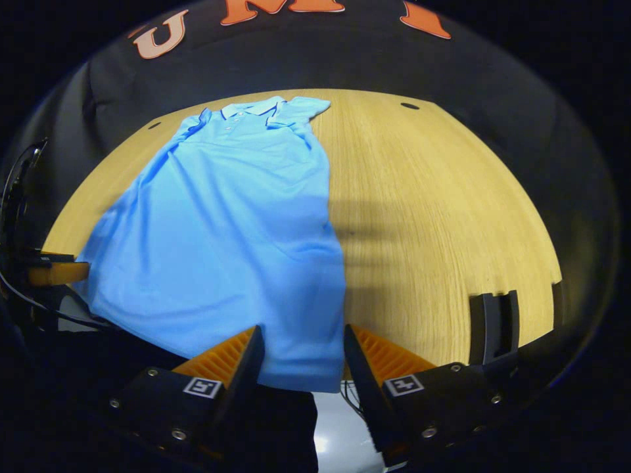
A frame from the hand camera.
I need to know which of the shirt located at (232,230) and the spot at (174,121) is farther from the camera.
the spot at (174,121)

delta depth the spot at (411,140) vs the spot at (200,301)?
about 15.0 cm

If you stretched a string from the shirt located at (232,230) straight to the spot at (174,121), how long would it be?
about 58.5 cm

What's the camera's distance to the spot at (247,297)?
about 14.5 cm

Could you check if the spot at (342,376) is closer to the camera than 24 cm? Reply YES or NO.
YES

Out of the spot at (184,281) and the spot at (337,211), which is closer in?
the spot at (184,281)

